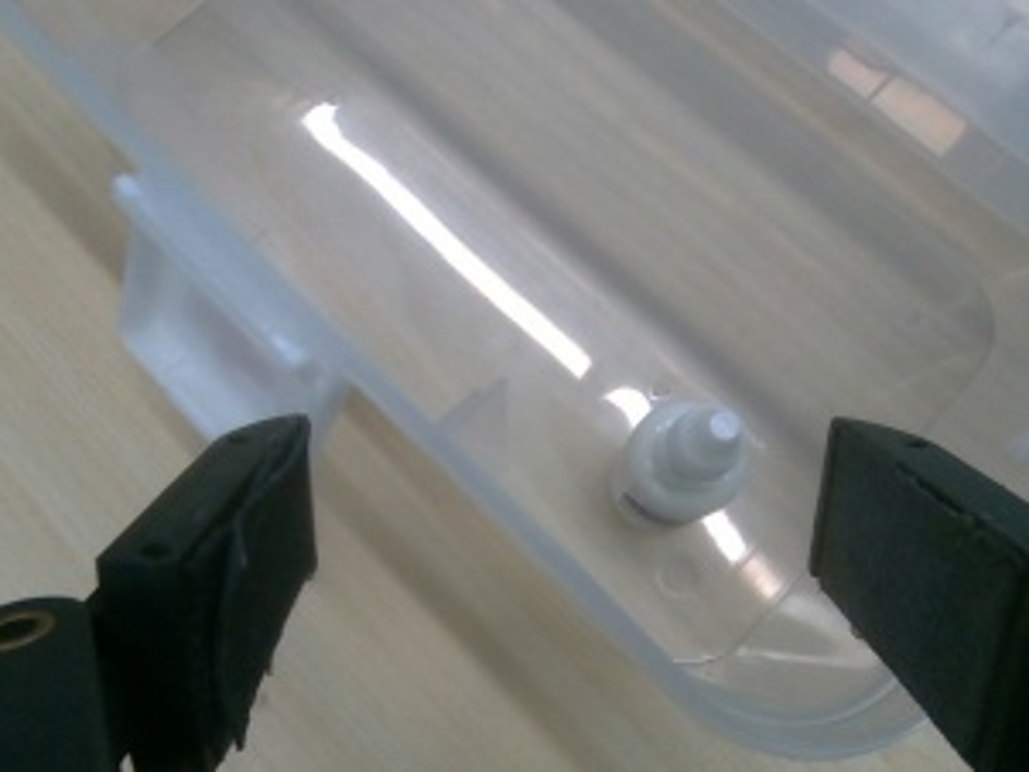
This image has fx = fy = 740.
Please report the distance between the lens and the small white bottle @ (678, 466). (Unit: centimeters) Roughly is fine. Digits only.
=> 18
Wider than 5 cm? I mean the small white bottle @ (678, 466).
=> no
